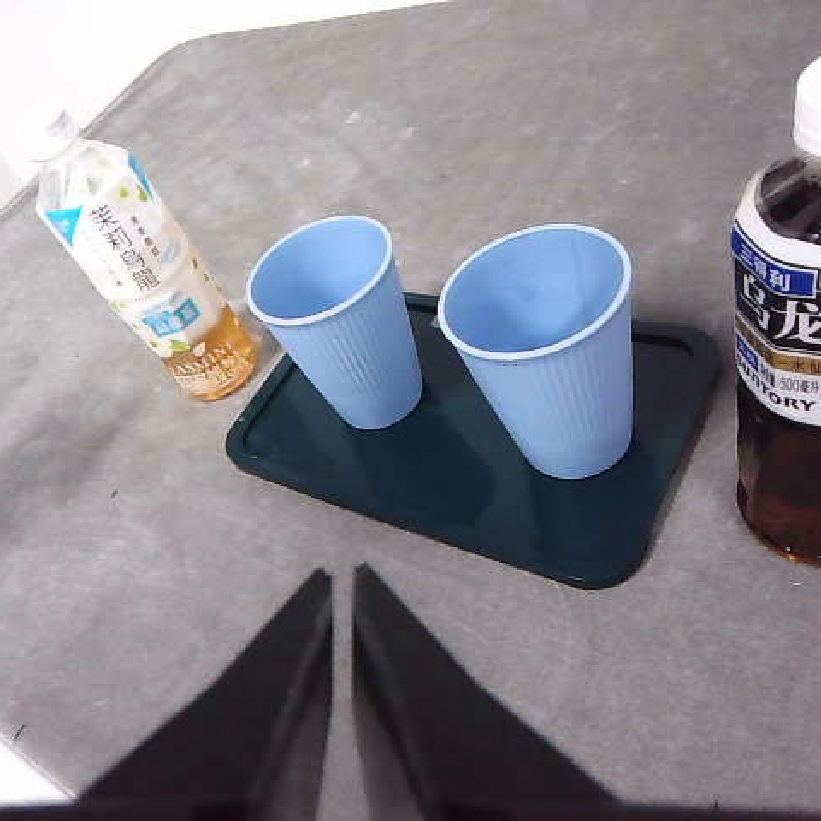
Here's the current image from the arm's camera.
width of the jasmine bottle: 6.3 centimetres.
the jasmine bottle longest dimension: 20.1 centimetres.
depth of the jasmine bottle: 45.5 centimetres.
